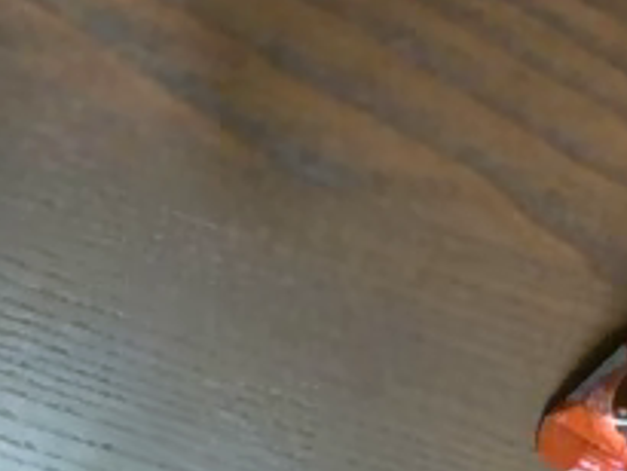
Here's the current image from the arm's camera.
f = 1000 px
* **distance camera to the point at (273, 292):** 242mm
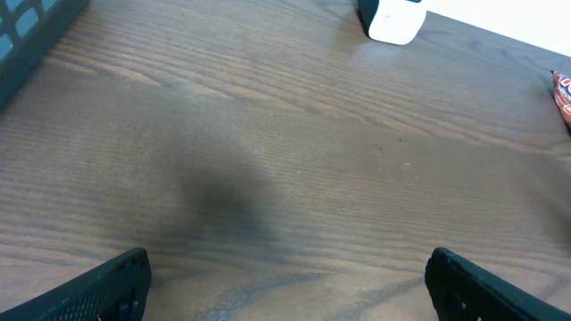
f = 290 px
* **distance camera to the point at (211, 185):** 264mm
